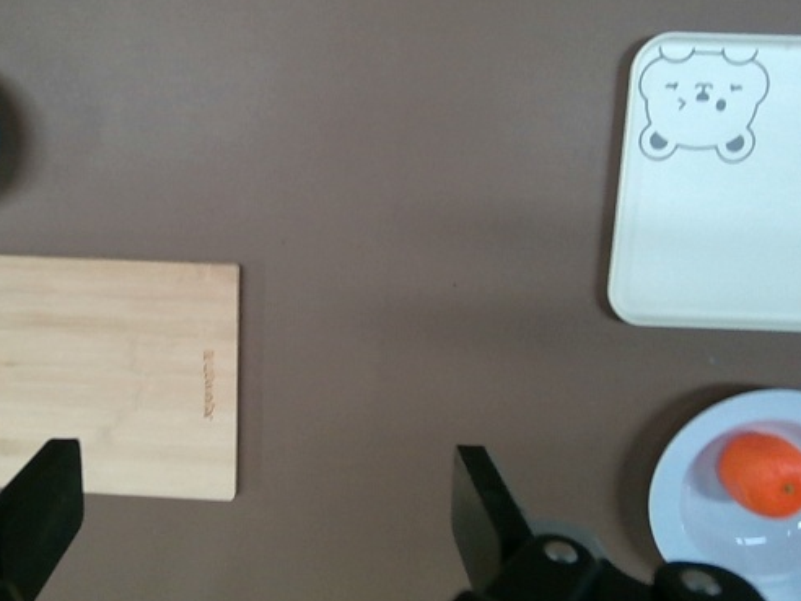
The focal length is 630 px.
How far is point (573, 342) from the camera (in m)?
0.605
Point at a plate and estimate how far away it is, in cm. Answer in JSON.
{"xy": [699, 523], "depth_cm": 62.5}
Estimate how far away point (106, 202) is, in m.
0.598
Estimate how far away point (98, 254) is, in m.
0.605
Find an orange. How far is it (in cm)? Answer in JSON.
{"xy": [767, 474], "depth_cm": 57.4}
